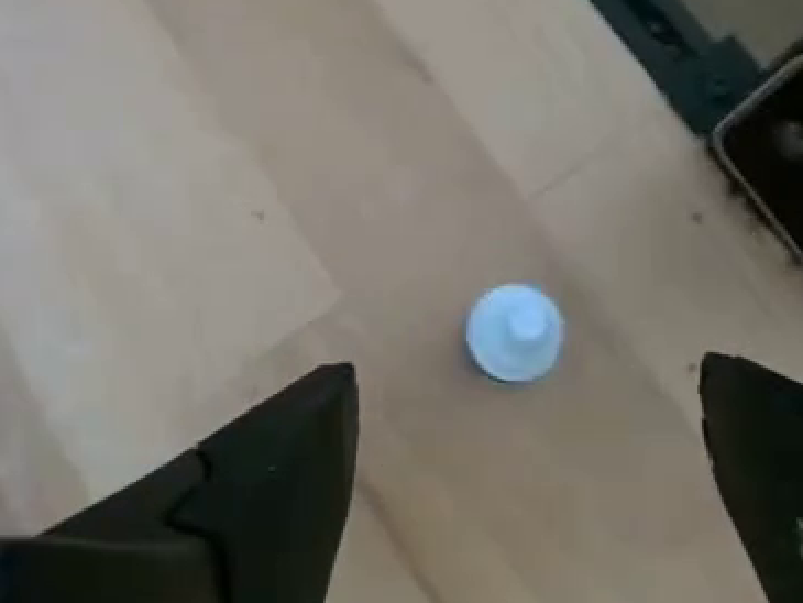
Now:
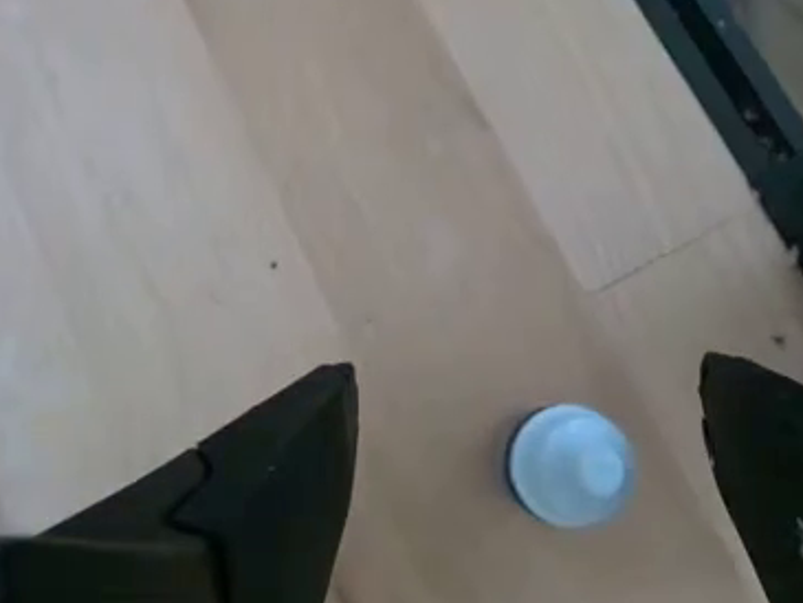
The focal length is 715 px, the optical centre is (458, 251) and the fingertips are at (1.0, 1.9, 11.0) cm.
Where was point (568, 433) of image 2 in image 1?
[504, 301]
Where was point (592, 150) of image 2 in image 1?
[520, 78]
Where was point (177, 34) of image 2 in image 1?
[143, 30]
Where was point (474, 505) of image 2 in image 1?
[447, 388]
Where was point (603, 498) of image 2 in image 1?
[547, 349]
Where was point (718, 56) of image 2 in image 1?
out of view
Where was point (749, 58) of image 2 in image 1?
out of view
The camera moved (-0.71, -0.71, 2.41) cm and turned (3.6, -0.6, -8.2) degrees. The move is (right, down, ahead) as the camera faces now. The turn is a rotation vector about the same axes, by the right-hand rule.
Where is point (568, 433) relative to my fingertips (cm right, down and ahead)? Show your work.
Match in image 1: (504, 301)
Lens distortion: small
With the camera's turn undone = (504, 301) rotated by (-3.6, 0.6, 8.2) degrees = (501, 353)
Parallax in y = 353 − 433 = -80 px
Pixels from centre = 353 − 251 = 102 px
Depth = (focal length × move down − pixels from centre × move ahead) ÷ parallax = (715 × (-0.71) − 102 × 2.41) ÷ (-80) = (-507.65 − 245.82) ÷ (-80) = -753.47 ÷ (-80) = 9.4 cm
Right of the camera = (x − centre x) × depth ÷ focal length = (568 − 458) × 9.4 ÷ 715 = 1.4 cm
Down from the camera = (y − centre y) × depth ÷ focal length = (433 − 251) × 9.4 ÷ 715 = 2.4 cm
From the fingertips = (right, down, depth) − fingertips = (1.4, 2.4, 9.4) − (1.0, 1.9, 11.0) = (0.4, 0.5, -1.6) cm
If I closed now, would that point be between the fingertips? yes
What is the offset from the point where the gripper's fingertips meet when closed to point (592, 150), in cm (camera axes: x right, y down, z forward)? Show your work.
Match in image 1: (520, 78)
Lens distortion: small
With the camera's turn undone = (520, 78) rotated by (-3.6, 0.6, 8.2) degrees = (547, 136)
Parallax in x = 547 − 592 = -45 px
Pixels from centre = 547 − 458 = 89 px
Depth = (focal length × move right − pixels from centre × move ahead) ÷ parallax = (715 × (-0.71) − 89 × 2.41) ÷ (-45) = (-507.65 − 214.49) ÷ (-45) = -722.14 ÷ (-45) = 16.0 cm
Right of the camera = (x − centre x) × depth ÷ focal length = (592 − 458) × 16.0 ÷ 715 = 3.0 cm
Down from the camera = (y − centre y) × depth ÷ focal length = (150 − 251) × 16.0 ÷ 715 = -2.3 cm
From the fingertips = (right, down, depth) − fingertips = (3.0, -2.3, 16.0) − (1.0, 1.9, 11.0) = (2.0, -4.2, 5.0) cm
If I closed now, would that point be between the fingertips? no
